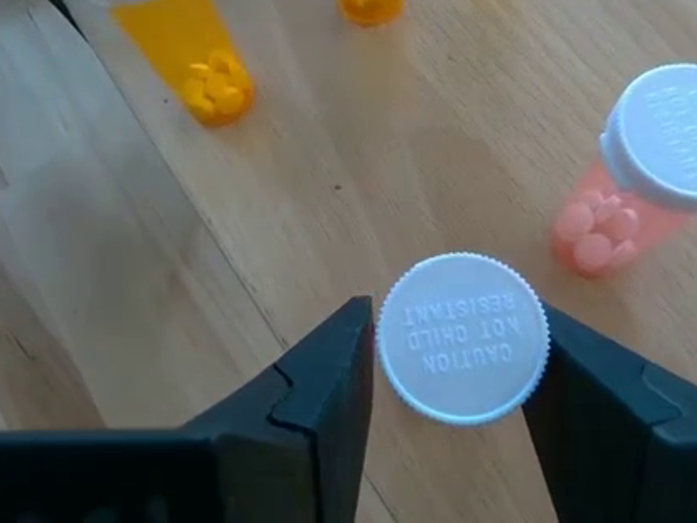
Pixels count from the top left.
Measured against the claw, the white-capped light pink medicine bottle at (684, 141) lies right.
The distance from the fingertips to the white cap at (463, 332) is 1.1in.
